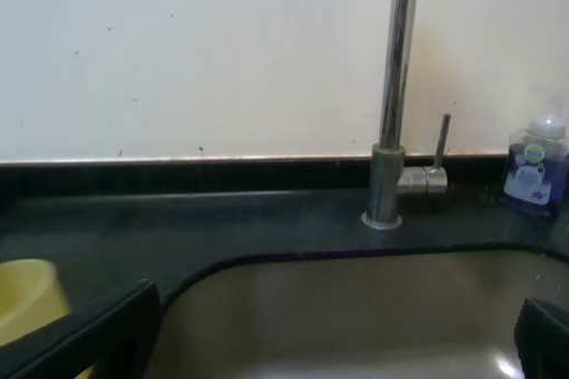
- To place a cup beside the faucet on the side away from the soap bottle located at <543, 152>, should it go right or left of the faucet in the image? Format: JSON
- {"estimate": "left"}
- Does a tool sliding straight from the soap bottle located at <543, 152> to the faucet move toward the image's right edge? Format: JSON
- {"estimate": "no"}
